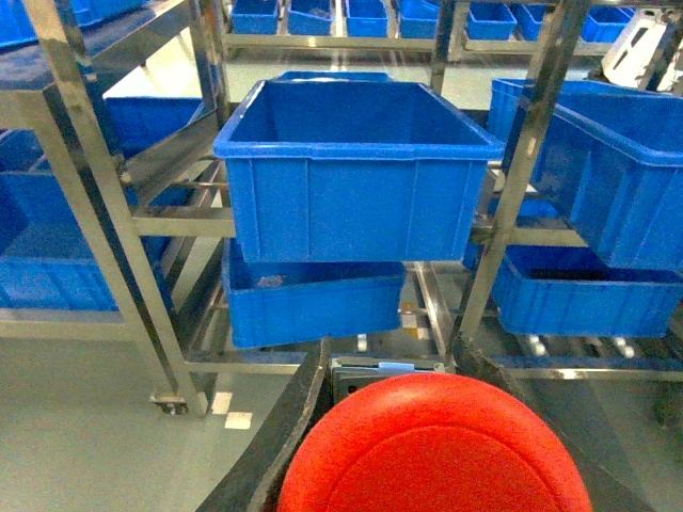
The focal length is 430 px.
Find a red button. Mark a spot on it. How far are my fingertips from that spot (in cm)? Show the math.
Where the fingertips would meet: at (388, 362), depth ≈ 10.0 cm
Red button: at (438, 459), depth ≈ 5.8 cm
Ahead = object depth - fingertip depth = 5.8 - 10.0 = -4.2 cm
Right of the fingertips ≈ 0.3 cm
Down from the fingertips ≈ 0.4 cm
Straight-line distance = √(ahead² + right² + down²) = √((-4.2)² + 0.3² + 0.4²) = 4.2 cm
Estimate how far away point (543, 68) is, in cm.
58.4
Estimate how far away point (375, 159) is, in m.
0.51
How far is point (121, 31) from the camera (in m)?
0.83
